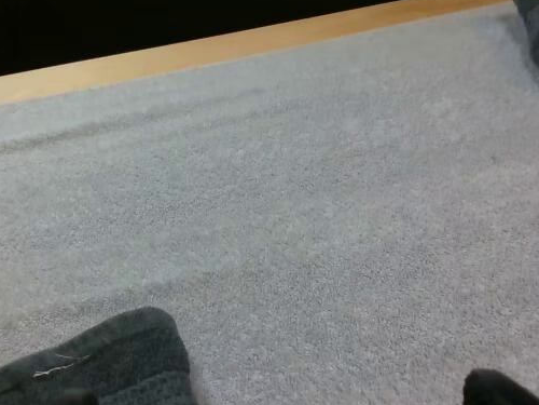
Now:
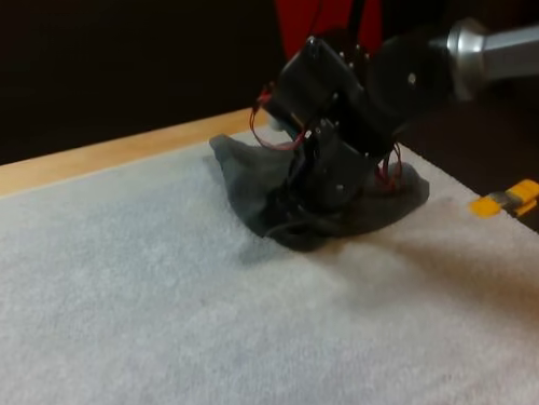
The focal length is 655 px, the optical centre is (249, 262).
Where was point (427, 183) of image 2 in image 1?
out of view
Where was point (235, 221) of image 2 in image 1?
[538, 82]
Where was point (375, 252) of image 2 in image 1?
out of view
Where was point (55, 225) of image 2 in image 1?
[329, 76]
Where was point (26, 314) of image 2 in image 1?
[294, 156]
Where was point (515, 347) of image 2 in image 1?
out of view
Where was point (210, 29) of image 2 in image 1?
out of view
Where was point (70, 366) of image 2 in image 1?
[337, 208]
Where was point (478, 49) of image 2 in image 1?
out of view
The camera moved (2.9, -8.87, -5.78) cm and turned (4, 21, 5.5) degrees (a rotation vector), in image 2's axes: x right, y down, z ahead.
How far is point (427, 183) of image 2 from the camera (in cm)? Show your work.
Match in image 1: out of view, so can't triangulate
Estimated depth ≈ 77.5 cm
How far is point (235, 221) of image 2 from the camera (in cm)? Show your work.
Match in image 1: (538, 82)
Lens distortion: small
With the camera's turn undone = (538, 82) rotated by (-4, -21, -5.5) degrees = (265, 130)
Disparity in y = 130 − 221 = -91 px
Pixels from centre = 130 − 262 = -132 px
Depth = (focal length × move down − pixels from centre × move ahead) / disparity = (655 × (-8.87) − (-132) × (-5.78)) / (-91) = (-5809.85 − 762.96) / (-91) = -6572.81 / (-91) = 72.2 cm
